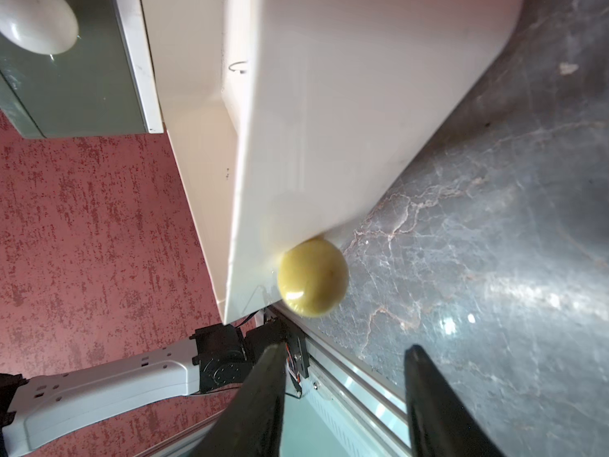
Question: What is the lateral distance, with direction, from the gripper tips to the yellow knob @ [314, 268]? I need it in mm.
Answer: left 11 mm

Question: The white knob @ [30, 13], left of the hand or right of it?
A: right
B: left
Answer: B

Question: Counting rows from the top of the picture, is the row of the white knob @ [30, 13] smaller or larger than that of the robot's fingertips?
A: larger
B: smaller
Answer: B

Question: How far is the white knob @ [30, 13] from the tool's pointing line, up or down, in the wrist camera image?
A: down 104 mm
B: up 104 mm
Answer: B

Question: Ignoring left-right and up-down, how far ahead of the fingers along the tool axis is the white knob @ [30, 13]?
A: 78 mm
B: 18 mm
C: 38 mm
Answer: A

